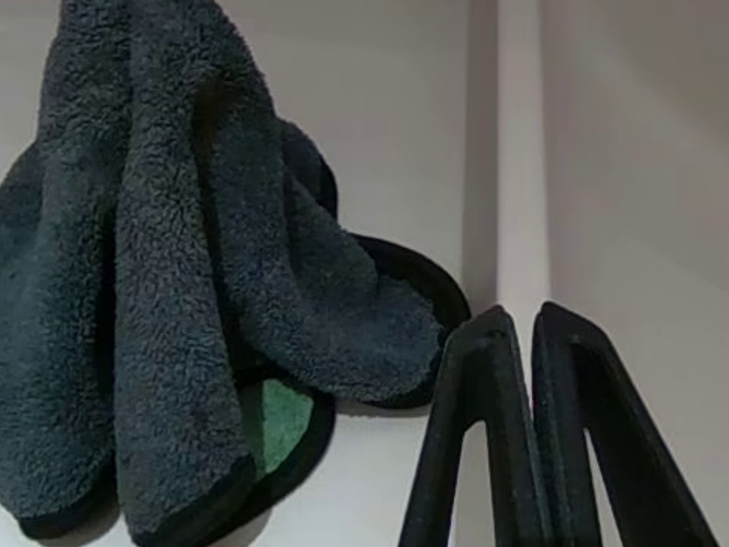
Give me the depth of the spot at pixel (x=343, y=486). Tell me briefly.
It's 288 mm away.
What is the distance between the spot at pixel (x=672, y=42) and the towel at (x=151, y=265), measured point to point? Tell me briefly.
Best guess: 280 mm.
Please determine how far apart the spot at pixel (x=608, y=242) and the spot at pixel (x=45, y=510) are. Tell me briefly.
236 mm or so.
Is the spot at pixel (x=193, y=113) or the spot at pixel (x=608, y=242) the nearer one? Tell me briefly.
It's the spot at pixel (x=193, y=113).
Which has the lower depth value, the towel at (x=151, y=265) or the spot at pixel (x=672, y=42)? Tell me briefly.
The towel at (x=151, y=265).
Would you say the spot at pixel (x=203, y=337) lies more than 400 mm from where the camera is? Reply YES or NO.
NO
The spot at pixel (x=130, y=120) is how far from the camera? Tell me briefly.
About 240 mm from the camera.
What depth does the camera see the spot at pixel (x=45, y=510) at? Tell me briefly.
Its depth is about 260 mm.
